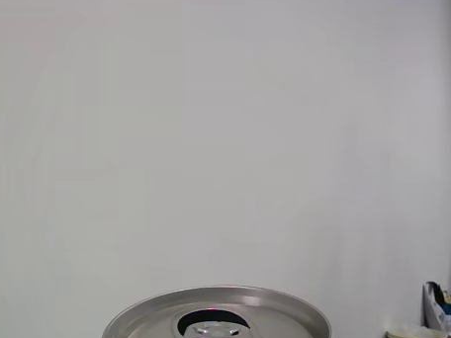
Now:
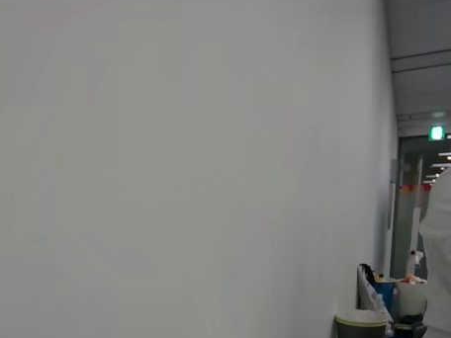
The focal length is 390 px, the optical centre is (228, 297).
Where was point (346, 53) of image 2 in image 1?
[406, 55]
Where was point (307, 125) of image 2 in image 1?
[343, 122]
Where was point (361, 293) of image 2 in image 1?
[427, 313]
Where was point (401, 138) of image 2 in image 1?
out of view
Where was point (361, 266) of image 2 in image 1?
[428, 284]
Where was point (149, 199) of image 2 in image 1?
[120, 164]
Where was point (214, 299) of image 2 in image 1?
[203, 277]
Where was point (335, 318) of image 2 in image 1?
[387, 334]
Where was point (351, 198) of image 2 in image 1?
[413, 207]
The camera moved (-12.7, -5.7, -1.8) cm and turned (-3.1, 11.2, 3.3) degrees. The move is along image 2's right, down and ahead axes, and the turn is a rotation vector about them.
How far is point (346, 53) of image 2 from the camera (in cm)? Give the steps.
Same point in image 1: (406, 55)
Lens distortion: small
Corrected for the turn = (406, 55) rotated by (3.1, -11.2, -3.3) degrees = (311, 34)
Shift in x = 311 - 346 = -35 px
Pixels from centre = 311 - 228 = 83 px
Depth = (focal length * move right - pixels from centre * move ahead) / shift = (390 * (-12.7) - 83 * (-1.8)) / (-35) = (-4953 - (-149.4)) / (-35) = -4803.6 / (-35) = 137.2 cm
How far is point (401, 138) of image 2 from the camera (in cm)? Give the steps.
Same point in image 1: out of view, so can't triangulate
Depth by eye: about 422.8 cm
